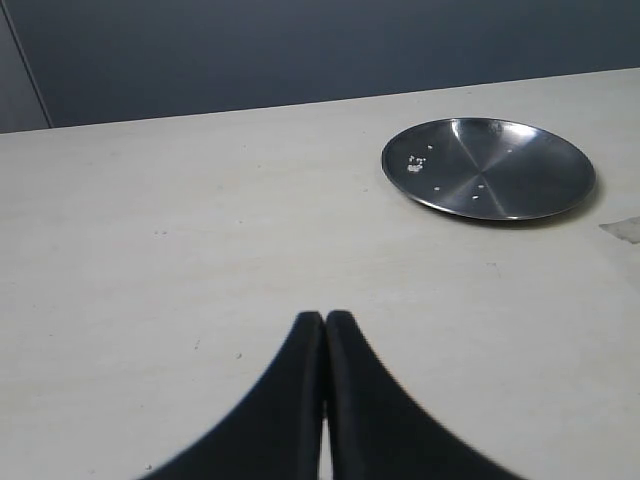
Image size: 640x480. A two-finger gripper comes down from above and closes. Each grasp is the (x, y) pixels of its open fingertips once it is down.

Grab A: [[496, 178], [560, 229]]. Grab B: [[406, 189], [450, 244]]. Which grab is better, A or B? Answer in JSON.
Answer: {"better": "A", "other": "finger_hits_object"}

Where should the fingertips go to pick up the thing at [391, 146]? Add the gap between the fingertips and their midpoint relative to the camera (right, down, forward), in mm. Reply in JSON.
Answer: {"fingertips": [[494, 178], [544, 231]], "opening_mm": 88, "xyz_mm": [182, -13, 451]}

